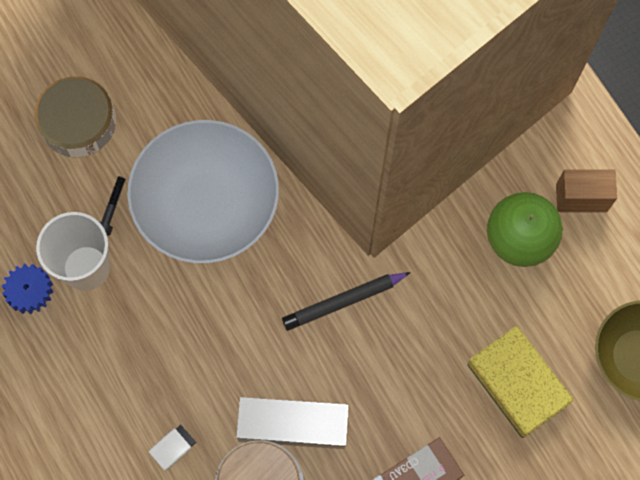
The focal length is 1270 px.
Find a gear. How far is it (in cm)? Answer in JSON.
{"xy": [21, 291], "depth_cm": 133.9}
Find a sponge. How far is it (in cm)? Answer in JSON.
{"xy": [519, 381], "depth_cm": 130.4}
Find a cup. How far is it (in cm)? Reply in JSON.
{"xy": [75, 250], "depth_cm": 136.6}
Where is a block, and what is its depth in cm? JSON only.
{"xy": [586, 190], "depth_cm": 134.3}
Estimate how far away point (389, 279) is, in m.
1.35
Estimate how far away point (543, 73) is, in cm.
123.7
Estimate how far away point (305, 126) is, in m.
1.22
